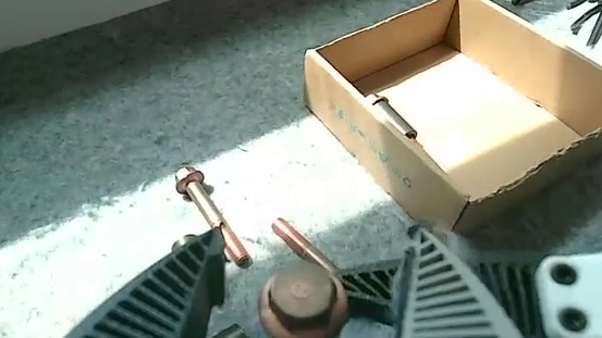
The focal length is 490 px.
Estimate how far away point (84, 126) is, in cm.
37.4
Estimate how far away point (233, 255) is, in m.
0.290
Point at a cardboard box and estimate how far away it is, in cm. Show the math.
Pixel: (501, 104)
Opposite edges: (357, 157), (558, 43)
Span in pixels = √((558 - 357)² + (157 - 43)²) = 231 px
Physical span ≈ 15.8 cm
Depth = focal length × physical span / span in pixels = 490 × 15.8 / 231 = 33.5 cm
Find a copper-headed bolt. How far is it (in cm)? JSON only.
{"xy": [189, 178], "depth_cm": 31.6}
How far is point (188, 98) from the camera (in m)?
0.389
